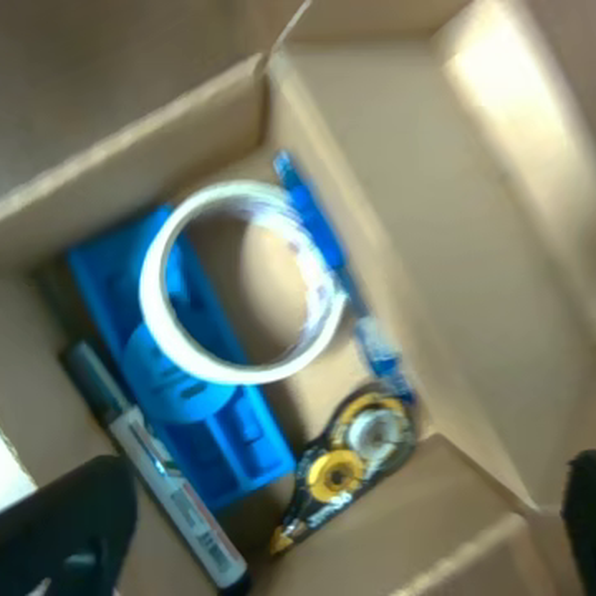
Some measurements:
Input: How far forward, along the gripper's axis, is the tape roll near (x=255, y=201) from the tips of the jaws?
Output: 0.172 meters
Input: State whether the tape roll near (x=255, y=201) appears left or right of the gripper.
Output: left
